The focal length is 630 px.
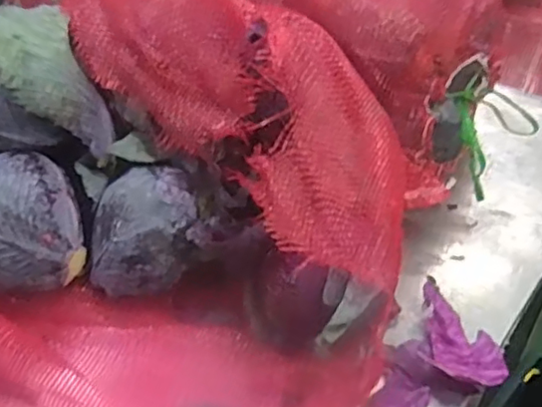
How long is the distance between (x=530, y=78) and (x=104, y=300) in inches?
49.17

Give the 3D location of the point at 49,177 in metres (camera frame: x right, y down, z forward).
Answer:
(-0.235, -0.028, 0.654)

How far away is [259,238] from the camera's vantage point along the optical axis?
59.8 centimetres

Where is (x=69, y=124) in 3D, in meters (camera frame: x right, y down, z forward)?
(-0.215, -0.084, 0.658)

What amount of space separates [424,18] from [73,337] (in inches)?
20.10

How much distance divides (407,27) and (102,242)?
1.331 feet

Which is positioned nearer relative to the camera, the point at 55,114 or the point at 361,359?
the point at 361,359

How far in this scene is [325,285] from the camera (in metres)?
0.57

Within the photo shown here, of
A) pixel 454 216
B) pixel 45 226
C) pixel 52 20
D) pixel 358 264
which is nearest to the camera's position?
pixel 358 264

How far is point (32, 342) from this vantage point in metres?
0.58

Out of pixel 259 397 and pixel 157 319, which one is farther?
pixel 157 319

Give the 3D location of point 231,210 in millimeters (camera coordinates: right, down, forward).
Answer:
(-46, 8, 728)

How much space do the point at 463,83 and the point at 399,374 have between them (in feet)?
1.22

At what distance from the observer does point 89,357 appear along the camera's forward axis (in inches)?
23.38

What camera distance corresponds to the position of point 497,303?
0.70 metres

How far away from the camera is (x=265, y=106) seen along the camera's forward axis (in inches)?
26.44

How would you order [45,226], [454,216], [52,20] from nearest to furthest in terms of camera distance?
1. [45,226]
2. [52,20]
3. [454,216]

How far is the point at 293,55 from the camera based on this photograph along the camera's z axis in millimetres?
647

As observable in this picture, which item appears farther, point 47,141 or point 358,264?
point 47,141

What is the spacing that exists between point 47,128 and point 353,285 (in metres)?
0.37

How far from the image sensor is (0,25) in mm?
650

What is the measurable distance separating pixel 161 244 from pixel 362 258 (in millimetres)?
206

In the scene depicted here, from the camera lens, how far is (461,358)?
631 millimetres
